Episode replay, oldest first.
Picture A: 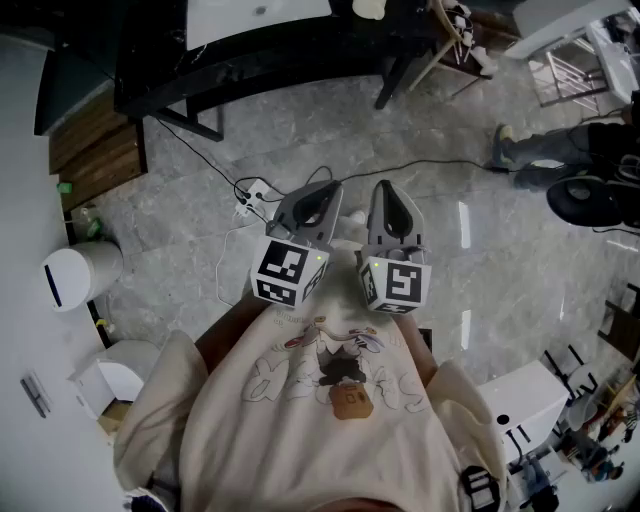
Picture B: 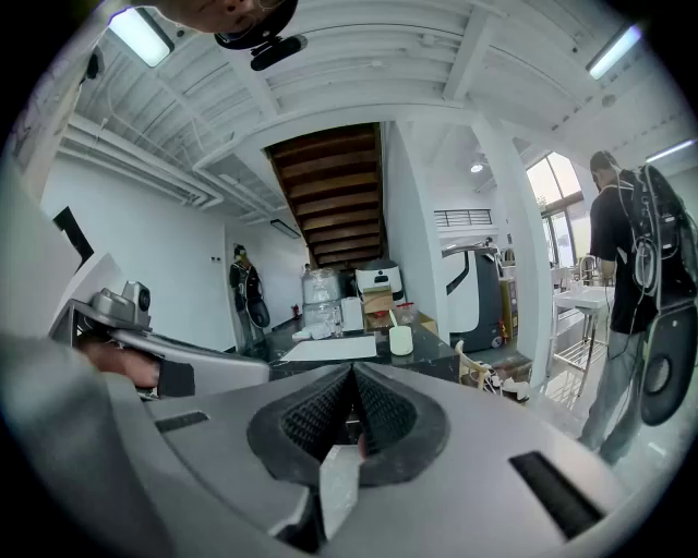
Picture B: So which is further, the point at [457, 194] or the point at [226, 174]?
The point at [457, 194], I'd say.
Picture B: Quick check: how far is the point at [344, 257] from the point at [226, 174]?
About 2.29 metres.
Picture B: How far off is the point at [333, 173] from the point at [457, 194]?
It comes to 6.81 metres.
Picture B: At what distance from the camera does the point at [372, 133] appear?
The camera is 1.48 metres from the point at [372, 133].
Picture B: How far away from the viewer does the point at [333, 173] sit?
The point at [333, 173] sits about 1.90 metres away.
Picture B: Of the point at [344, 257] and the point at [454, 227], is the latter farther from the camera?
yes
